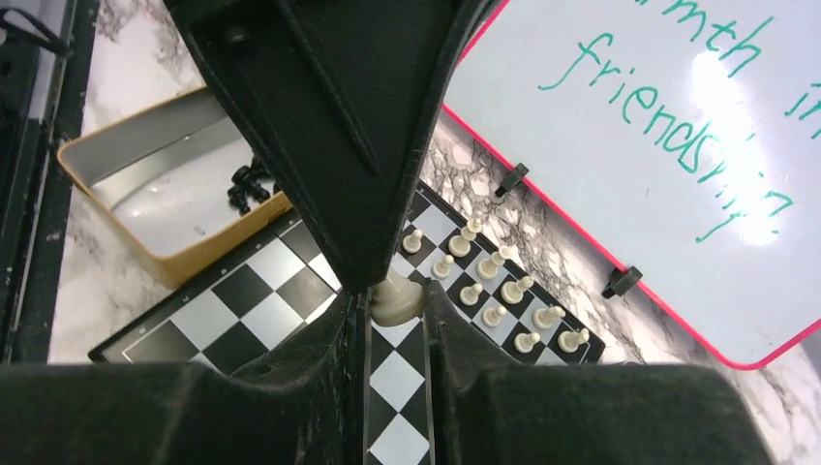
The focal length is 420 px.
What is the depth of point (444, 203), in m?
0.401
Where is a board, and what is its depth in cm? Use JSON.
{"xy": [263, 293], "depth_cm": 31.0}
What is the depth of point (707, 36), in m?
0.372
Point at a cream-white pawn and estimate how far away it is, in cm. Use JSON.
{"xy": [514, 288], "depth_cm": 36.7}
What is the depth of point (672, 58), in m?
0.383
